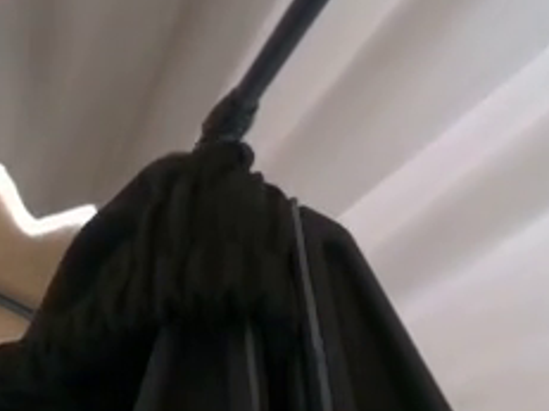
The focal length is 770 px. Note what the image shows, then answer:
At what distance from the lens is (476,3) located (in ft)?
2.587

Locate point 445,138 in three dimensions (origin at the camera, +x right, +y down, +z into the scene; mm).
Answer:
(206, -80, 965)

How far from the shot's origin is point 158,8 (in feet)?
2.876

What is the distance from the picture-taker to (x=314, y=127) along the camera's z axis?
1004 mm

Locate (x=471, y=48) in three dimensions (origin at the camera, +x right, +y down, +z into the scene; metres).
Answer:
(0.204, -0.163, 0.836)

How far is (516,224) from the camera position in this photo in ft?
3.519

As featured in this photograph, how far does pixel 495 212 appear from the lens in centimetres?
106.7

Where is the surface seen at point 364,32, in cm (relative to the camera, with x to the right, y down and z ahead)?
(9.5, -18.5, 85.0)

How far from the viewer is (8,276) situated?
4.098ft

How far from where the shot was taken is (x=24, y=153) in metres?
1.222

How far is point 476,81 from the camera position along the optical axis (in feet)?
2.875

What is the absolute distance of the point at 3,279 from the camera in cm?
124.5

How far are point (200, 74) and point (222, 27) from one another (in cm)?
9.0

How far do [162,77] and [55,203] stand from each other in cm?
45.7

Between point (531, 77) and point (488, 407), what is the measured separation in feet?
2.578
